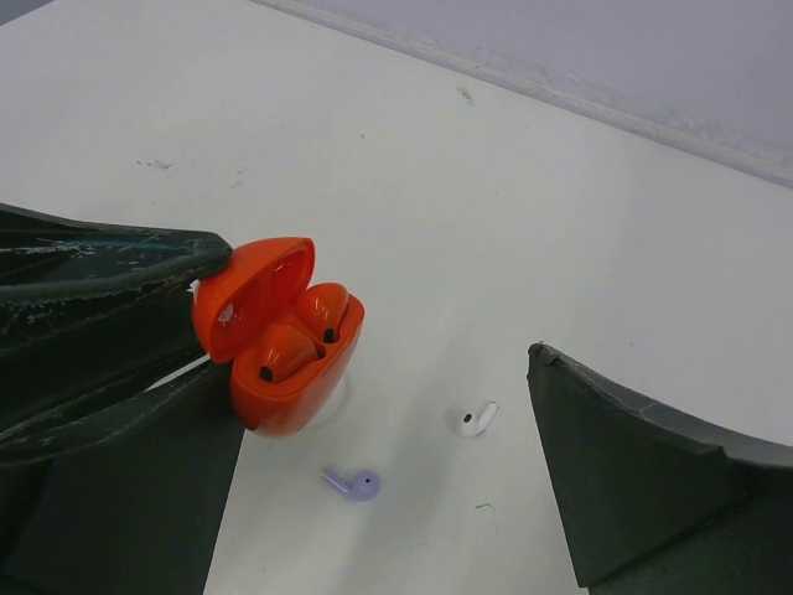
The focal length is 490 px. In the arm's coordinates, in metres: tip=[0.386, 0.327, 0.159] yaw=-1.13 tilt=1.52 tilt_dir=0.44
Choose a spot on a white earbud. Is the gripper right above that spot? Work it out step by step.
White earbud: pixel (472, 424)
Where the gripper would land: (370, 480)
Gap right in the image ≈ 0.059 m
Gap up in the image ≈ 0.033 m
Image right, in the arm's axes = (cos(yaw), sin(yaw)) = (cos(-1.13), sin(-1.13)) = (0.427, -0.904)
Image up, in the arm's axes = (-sin(yaw), cos(yaw)) = (0.904, 0.427)
Move = gap right · image right + gap up · image up = 0.059 · (0.427, -0.904) + 0.033 · (0.904, 0.427) = (0.055, -0.039) m
Target = tip + move = (0.386, 0.327) + (0.055, -0.039) = (0.441, 0.288) m
Length of the move = √(0.055² + (-0.039)²) = 0.067 m
Lined up (within 0.02 m)? 0.067 ≥ 0.02, so no
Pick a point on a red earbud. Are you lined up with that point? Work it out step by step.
Red earbud: pixel (320, 309)
Where the gripper would land: (370, 480)
Gap right in the image ≈ -0.020 m
Gap up in the image ≈ 0.000 m
Image right, in the arm's axes = (cos(yaw), sin(yaw)) = (cos(-1.13), sin(-1.13)) = (0.427, -0.904)
Image up, in the arm's axes = (-sin(yaw), cos(yaw)) = (0.904, 0.427)
Move = gap right · image right + gap up · image up = -0.020 · (0.427, -0.904) + 0.000 · (0.904, 0.427) = (-0.009, 0.018) m
Target = tip + move = (0.386, 0.327) + (-0.009, 0.018) = (0.377, 0.345) m
Length of the move = √((-0.009)² + 0.018²) = 0.02012 m
Lined up (within 0.02 m)? 0.02012 ≥ 0.02, so no
